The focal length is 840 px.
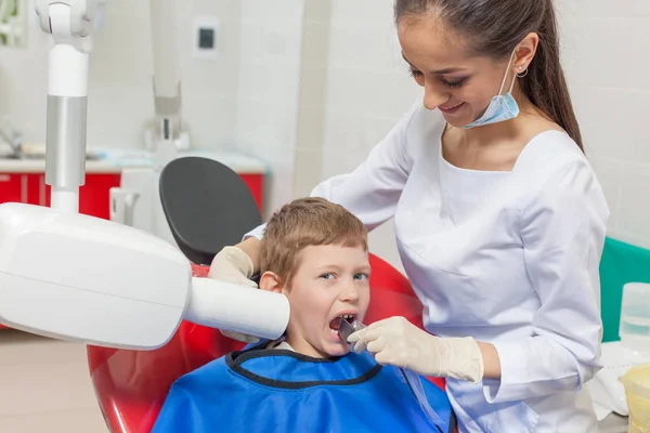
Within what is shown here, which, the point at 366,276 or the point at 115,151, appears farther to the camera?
the point at 115,151

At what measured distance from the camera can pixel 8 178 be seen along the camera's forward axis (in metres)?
3.47

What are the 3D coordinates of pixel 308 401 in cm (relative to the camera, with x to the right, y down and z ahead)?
(-3, 31, 142)

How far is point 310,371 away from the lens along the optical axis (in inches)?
58.7

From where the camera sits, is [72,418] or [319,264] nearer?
[319,264]

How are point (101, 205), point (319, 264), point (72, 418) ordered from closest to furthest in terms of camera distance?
1. point (319, 264)
2. point (72, 418)
3. point (101, 205)

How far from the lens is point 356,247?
64.1 inches

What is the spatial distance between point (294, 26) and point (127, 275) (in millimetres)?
2725

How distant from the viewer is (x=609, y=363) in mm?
1844

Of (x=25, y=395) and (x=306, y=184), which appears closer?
(x=25, y=395)

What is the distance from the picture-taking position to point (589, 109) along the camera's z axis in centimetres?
226

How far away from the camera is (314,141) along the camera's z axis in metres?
3.83

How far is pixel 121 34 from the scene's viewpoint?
401 centimetres

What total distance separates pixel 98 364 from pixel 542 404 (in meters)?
0.79

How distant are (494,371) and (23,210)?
0.78 meters

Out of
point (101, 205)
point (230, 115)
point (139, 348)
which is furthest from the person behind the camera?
point (230, 115)

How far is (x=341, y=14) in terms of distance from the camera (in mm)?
3635

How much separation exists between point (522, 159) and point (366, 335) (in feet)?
1.37

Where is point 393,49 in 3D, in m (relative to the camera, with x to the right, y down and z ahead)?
(0.26, -0.64, 3.19)

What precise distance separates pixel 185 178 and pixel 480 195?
2.83ft

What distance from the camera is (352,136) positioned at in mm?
3562

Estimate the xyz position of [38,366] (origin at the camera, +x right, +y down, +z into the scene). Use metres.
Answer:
(-1.15, 0.60, 3.36)

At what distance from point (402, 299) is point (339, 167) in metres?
1.93
